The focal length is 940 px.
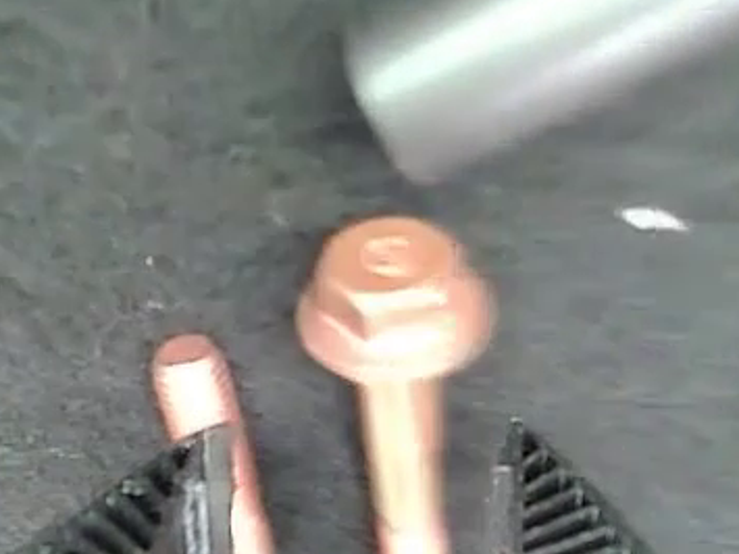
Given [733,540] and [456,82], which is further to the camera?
[733,540]

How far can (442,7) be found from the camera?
0.081m

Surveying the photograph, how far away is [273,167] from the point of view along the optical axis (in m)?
0.102

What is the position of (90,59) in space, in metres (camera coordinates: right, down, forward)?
(-0.028, -0.022, 0.096)

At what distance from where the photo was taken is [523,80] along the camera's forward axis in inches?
3.32

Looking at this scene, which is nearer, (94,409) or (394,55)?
(394,55)

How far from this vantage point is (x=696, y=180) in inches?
3.88

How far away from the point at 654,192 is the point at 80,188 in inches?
2.43

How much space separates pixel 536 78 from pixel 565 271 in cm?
2.8

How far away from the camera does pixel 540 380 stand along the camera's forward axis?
0.115 meters

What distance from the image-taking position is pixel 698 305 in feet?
0.351

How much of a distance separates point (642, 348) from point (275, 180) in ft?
0.152

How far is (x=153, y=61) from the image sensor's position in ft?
0.315

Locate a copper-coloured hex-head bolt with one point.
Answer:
(402, 469)

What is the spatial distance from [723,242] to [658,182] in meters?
0.010

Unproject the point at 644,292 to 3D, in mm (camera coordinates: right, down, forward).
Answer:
(30, 2, 107)

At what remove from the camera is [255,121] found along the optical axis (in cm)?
9.9

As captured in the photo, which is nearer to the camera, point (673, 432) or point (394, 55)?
point (394, 55)
